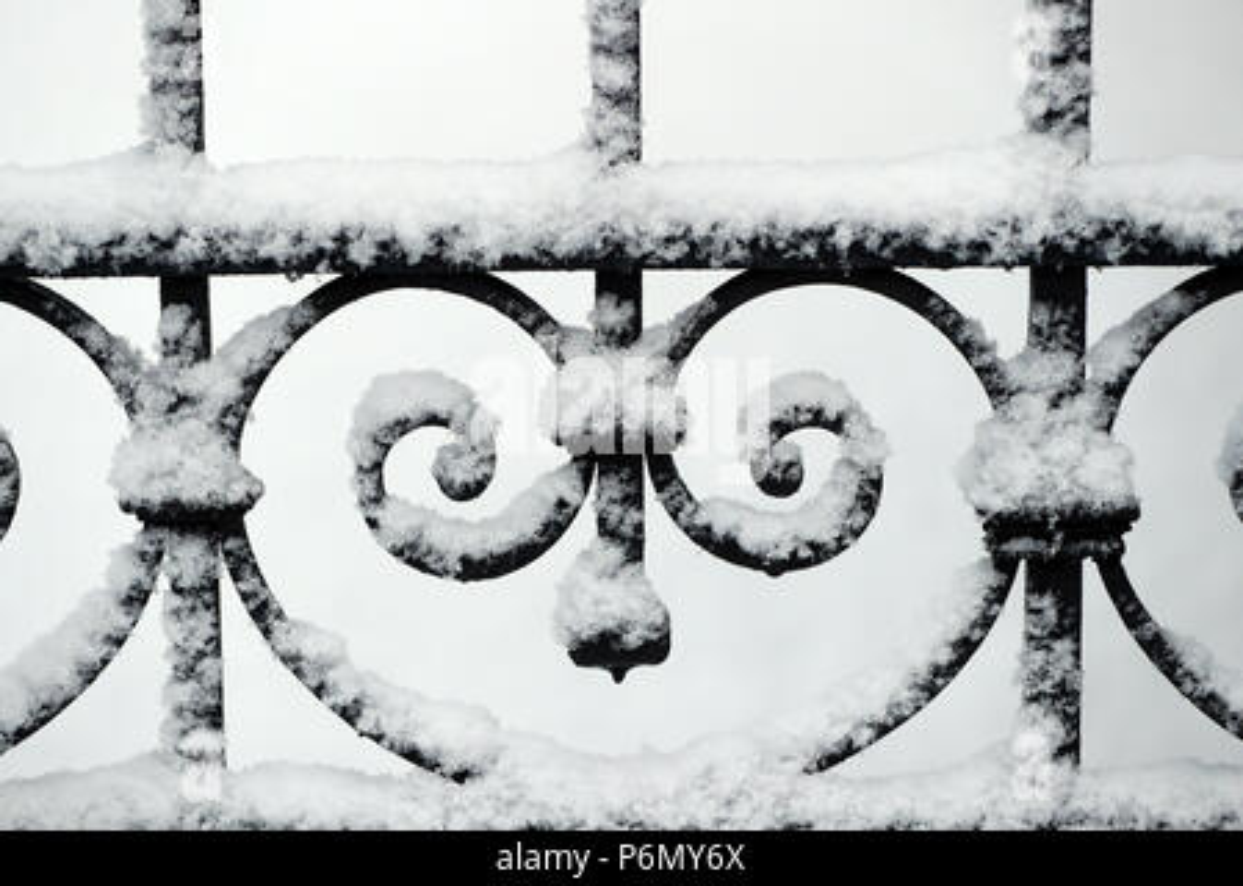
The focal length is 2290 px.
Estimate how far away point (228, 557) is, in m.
0.76
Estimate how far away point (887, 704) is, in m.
0.75
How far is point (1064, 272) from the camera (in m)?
0.75
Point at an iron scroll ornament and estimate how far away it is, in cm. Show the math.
Pixel: (660, 477)
Endpoints: (228, 527), (1003, 394)
Size in pixels = sqrt((1003 - 228)^2 + (527 - 394)^2) = 786 px
True size ≈ 25.8 cm
Distance = focal length * true size / size in pixels = 2290 * 25.8 / 786 = 75.2 cm
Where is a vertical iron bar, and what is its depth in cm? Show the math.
Pixel: (1056, 568)
Endpoints: (1056, 757), (1061, 269)
Size in pixels = sqrt((1061 - 1056)^2 + (757 - 269)^2) = 488 px
True size ≈ 16.1 cm
Distance = focal length * true size / size in pixels = 2290 * 16.1 / 488 = 75.6 cm
